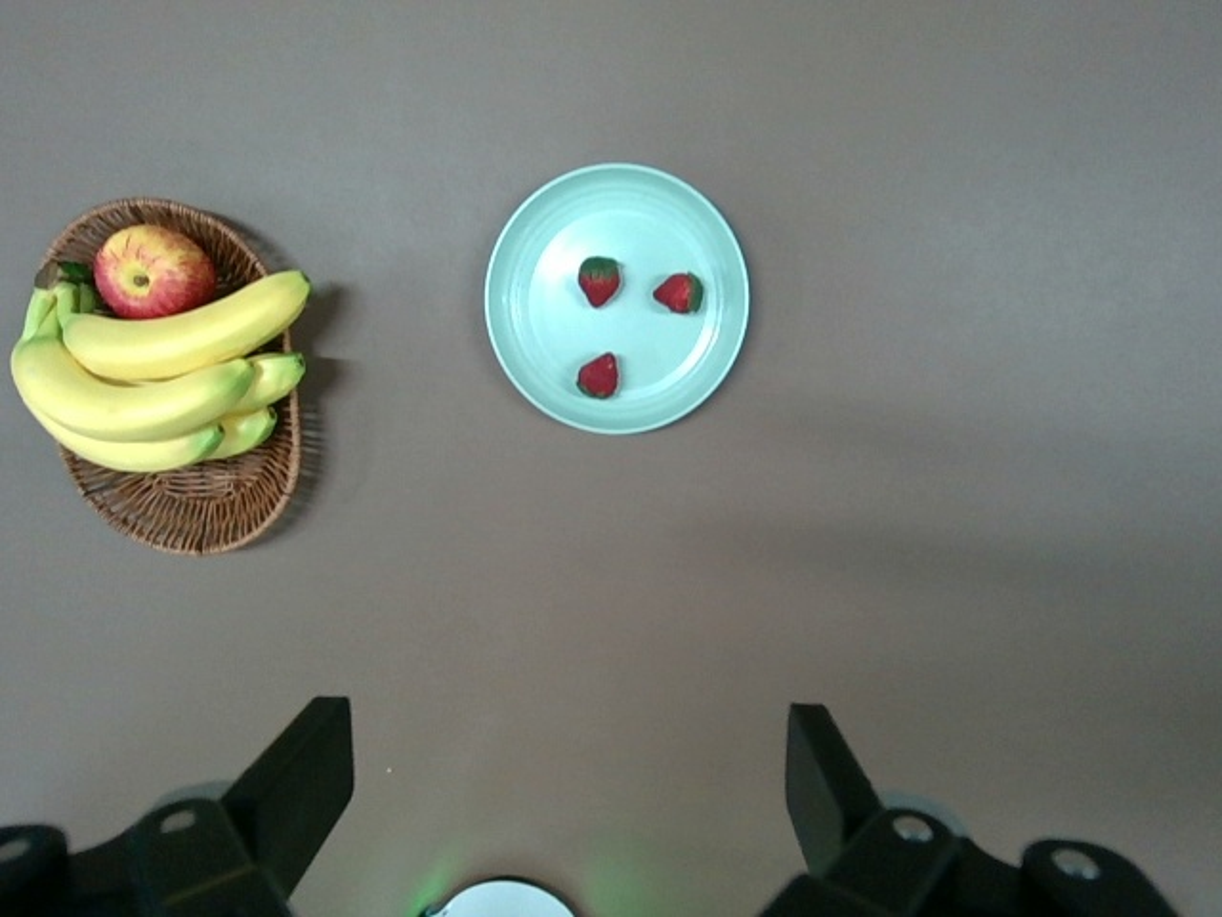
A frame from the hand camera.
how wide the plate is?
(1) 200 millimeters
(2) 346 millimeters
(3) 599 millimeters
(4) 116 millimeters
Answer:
1
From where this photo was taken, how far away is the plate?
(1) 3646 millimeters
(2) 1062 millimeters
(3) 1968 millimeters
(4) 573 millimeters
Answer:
4
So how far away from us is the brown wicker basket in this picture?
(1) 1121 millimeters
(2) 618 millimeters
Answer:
2
